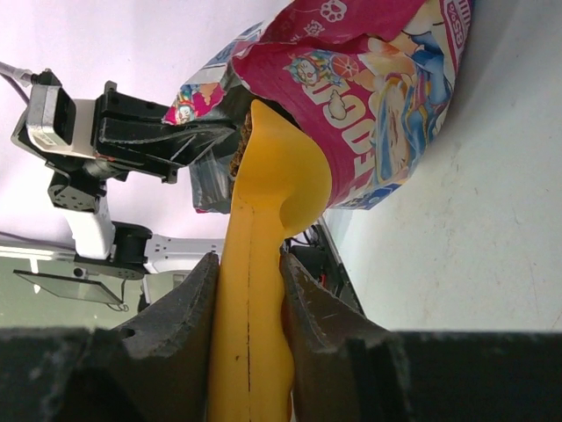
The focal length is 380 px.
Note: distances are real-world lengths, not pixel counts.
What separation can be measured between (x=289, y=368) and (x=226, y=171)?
1.036 ft

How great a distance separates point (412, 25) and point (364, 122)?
0.139m

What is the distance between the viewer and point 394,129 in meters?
0.306

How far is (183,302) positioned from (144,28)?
844 mm

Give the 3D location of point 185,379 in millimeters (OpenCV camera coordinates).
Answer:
(-17, 29, 65)

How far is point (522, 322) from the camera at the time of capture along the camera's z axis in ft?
0.940

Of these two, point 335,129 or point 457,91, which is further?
point 457,91

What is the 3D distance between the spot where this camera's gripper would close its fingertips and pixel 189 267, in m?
0.565

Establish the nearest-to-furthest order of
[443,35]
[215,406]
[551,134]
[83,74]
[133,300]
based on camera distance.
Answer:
[215,406]
[551,134]
[443,35]
[83,74]
[133,300]

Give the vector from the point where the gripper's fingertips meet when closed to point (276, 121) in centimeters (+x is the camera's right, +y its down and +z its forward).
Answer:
(1.0, -6.0, 3.0)

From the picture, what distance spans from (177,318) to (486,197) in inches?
12.88

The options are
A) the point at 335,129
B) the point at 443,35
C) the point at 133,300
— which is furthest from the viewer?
the point at 133,300

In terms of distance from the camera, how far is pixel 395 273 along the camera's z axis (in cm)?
47.6

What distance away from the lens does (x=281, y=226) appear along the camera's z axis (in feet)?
0.456

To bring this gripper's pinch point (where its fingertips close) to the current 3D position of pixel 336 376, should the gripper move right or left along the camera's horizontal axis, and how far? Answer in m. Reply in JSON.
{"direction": "right", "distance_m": 0.019}

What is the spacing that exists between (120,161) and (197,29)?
0.549 metres

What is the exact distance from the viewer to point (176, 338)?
6.5 centimetres

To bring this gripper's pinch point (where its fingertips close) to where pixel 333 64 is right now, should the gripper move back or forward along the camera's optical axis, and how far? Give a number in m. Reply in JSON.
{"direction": "forward", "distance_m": 0.125}

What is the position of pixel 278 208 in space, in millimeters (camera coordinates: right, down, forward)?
(-1, -1, 149)

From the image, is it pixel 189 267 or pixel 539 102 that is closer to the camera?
pixel 539 102

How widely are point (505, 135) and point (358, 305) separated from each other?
0.321 metres

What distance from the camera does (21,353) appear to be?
3.1 centimetres

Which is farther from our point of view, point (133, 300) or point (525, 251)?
point (133, 300)

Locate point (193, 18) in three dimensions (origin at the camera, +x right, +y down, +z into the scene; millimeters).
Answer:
(-185, -405, 782)

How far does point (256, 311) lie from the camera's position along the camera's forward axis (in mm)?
104

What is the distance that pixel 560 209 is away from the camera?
268 mm

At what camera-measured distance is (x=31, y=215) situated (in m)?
0.934
